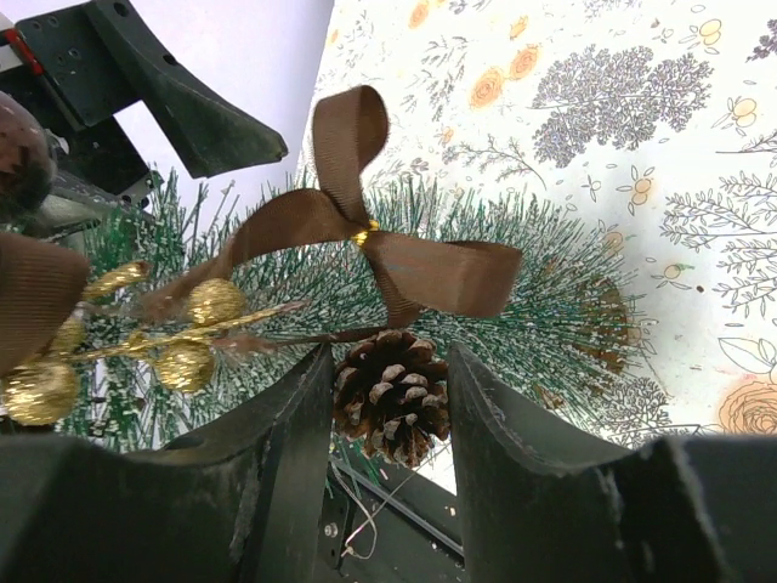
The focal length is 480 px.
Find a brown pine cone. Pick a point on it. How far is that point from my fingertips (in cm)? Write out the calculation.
Where the fingertips would meet: at (387, 358), depth ≈ 14.9 cm
Brown pine cone: at (390, 389), depth ≈ 13.5 cm
Ahead = object depth - fingertip depth = 13.5 - 14.9 = -1.4 cm
Right of the fingertips ≈ 0.1 cm
Down from the fingertips ≈ 0.7 cm
Total distance = √(ahead² + right² + down²) = √((-1.4)² + 0.1² + 0.7²) = 1.6 cm
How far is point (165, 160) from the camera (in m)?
0.686
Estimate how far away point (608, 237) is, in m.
0.299
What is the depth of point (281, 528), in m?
0.074
